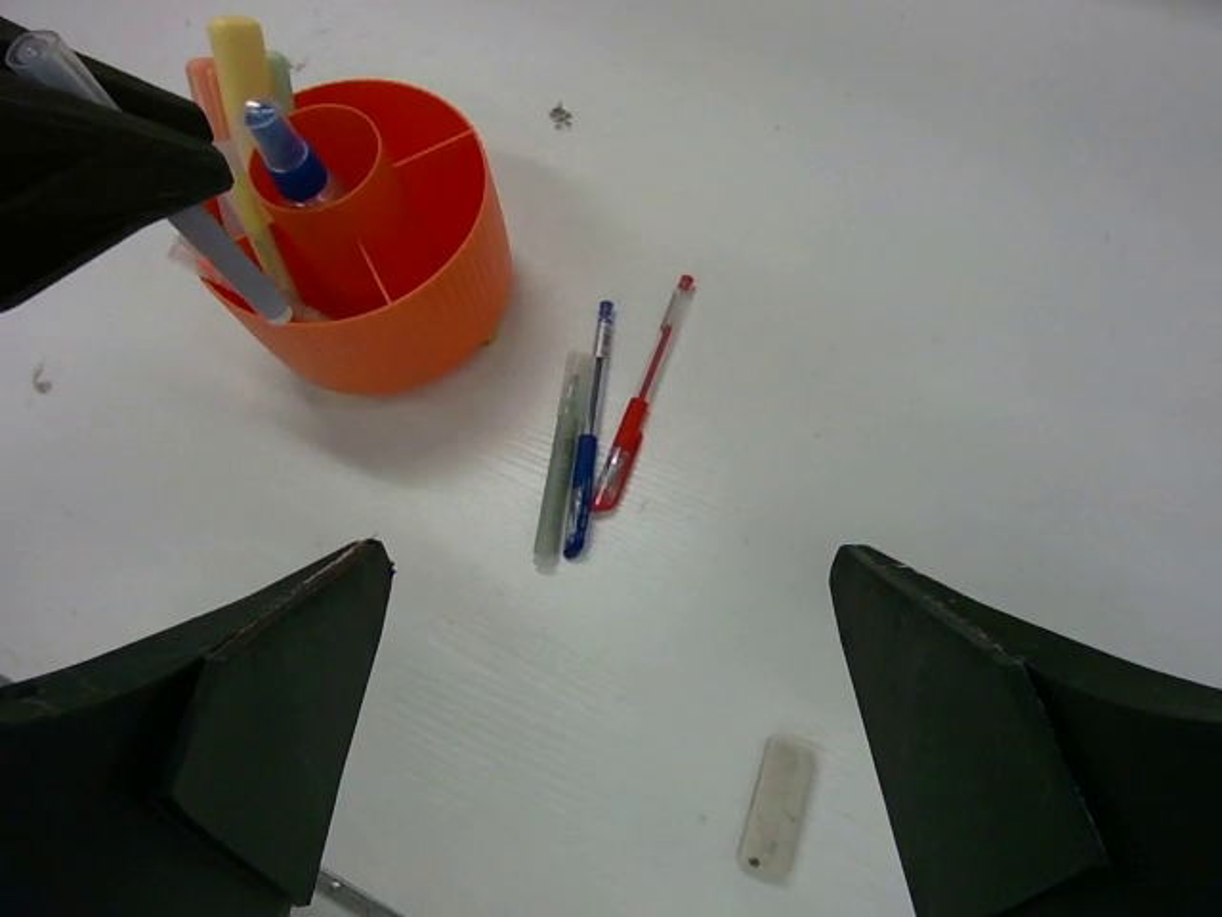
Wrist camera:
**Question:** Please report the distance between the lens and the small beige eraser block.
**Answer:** Approximately 32.9 cm.

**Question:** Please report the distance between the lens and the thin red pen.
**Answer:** Approximately 39.6 cm.

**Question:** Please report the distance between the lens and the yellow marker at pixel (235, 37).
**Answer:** Approximately 32.9 cm.

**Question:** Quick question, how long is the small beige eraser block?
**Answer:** Approximately 5.8 cm.

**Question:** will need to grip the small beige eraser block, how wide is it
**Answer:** Approximately 2.2 cm.

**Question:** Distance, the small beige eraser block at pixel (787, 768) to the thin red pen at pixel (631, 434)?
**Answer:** Approximately 17.6 cm.

